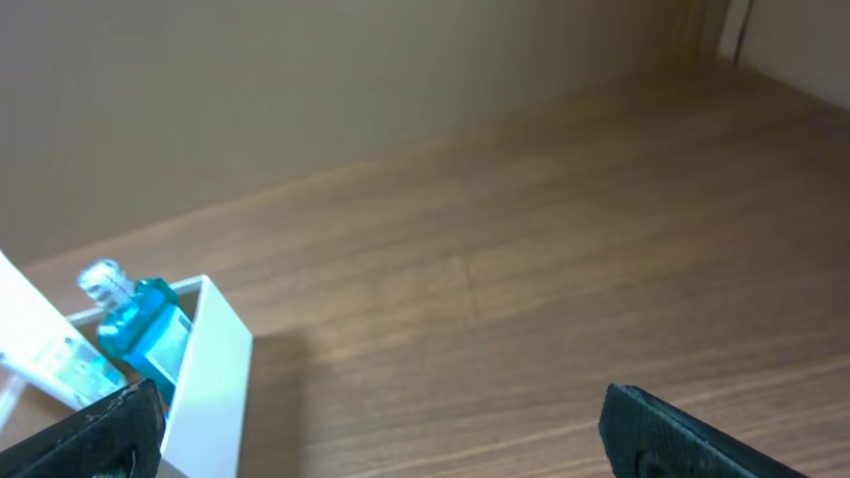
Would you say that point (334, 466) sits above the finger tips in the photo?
No
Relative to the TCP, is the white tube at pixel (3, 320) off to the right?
No
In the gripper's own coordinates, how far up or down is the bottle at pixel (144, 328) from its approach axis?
16.9 cm down
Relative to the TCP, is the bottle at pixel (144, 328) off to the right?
No
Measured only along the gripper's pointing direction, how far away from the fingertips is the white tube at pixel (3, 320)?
24.1 cm
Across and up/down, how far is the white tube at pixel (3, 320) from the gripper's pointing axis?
32.7 cm left; 15.1 cm down
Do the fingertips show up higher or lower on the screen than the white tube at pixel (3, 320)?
Lower
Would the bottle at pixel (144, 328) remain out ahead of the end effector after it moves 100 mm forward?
Yes
